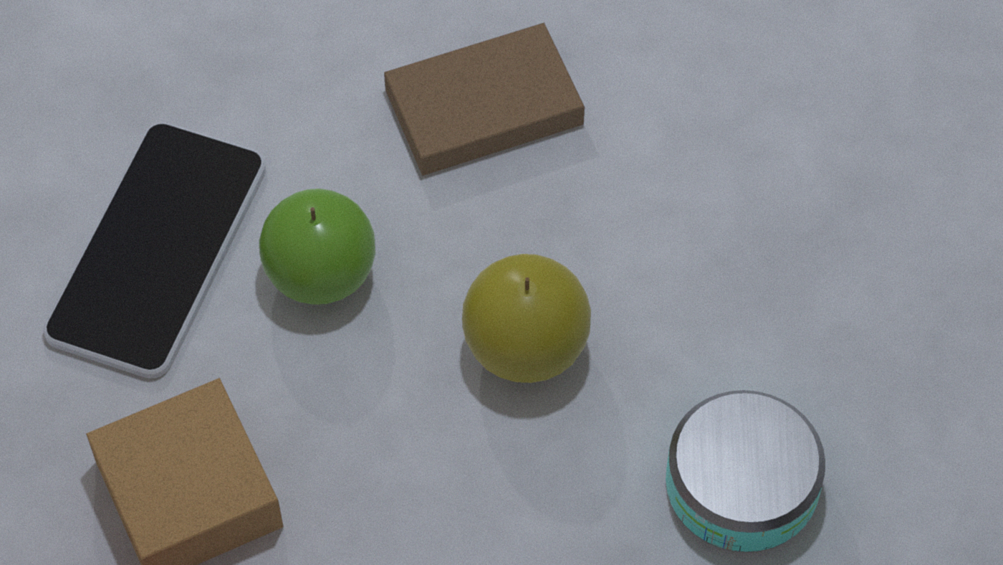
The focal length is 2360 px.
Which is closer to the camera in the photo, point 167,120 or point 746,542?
point 746,542

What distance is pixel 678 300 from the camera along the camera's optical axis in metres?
1.363

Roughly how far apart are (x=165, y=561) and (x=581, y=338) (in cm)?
25.6

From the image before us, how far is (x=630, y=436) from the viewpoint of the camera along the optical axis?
1.319 meters

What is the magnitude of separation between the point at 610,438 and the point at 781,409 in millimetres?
99

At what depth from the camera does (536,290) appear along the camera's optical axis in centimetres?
128.9

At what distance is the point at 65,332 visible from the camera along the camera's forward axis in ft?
4.405

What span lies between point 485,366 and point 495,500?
0.074m

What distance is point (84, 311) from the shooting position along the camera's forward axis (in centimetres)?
135.0

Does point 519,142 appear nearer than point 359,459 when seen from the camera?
No

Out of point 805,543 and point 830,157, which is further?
point 830,157

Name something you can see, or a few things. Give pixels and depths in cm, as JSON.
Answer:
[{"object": "phone", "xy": [155, 250], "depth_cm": 137.0}]

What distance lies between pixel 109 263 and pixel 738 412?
37.5 centimetres

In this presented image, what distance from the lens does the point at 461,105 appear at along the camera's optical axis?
1.406 m

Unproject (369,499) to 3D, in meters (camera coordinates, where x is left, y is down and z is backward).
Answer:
(0.073, 0.120, -1.300)

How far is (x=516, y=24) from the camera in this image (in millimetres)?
1461

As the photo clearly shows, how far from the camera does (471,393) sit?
52.46 inches

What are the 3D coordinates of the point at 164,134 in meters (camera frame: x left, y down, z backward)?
(0.202, -0.089, -1.410)
